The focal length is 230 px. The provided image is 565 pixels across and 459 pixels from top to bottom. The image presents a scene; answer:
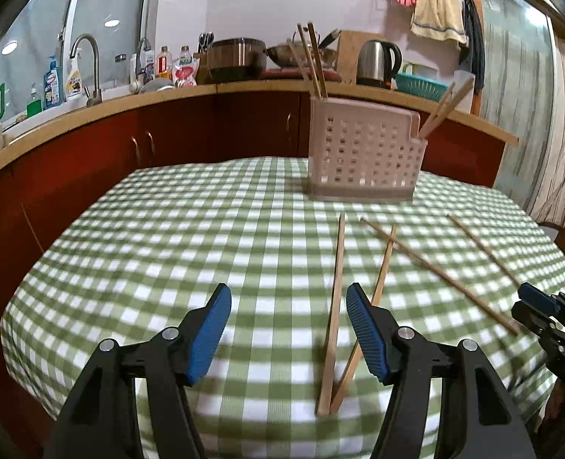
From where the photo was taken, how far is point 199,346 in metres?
0.073

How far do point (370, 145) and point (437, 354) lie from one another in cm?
28.7

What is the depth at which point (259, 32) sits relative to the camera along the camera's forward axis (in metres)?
1.037

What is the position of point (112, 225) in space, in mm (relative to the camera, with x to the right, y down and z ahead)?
(-254, -7, 278)

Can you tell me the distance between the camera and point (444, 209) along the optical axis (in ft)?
1.093

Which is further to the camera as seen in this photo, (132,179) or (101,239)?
(132,179)

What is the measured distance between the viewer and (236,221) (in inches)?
11.27

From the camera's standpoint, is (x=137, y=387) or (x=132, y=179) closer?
(x=137, y=387)

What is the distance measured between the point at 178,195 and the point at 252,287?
0.233m

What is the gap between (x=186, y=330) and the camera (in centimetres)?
7.7

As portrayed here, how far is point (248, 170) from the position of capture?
17.18 inches

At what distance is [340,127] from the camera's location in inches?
10.80

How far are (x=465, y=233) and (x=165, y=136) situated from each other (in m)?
0.822

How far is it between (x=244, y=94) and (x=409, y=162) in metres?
0.695

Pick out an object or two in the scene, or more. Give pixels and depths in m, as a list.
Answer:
- crowded counter (252, 86): 0.725 m
- pale perforated utensil holder (361, 153): 0.295 m
- green-checked tablecloth (177, 258): 0.224 m

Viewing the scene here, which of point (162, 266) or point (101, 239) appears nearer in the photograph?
point (162, 266)

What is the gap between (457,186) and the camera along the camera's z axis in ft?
1.406

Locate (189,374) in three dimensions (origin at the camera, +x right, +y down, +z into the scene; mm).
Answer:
(-30, 46, 59)
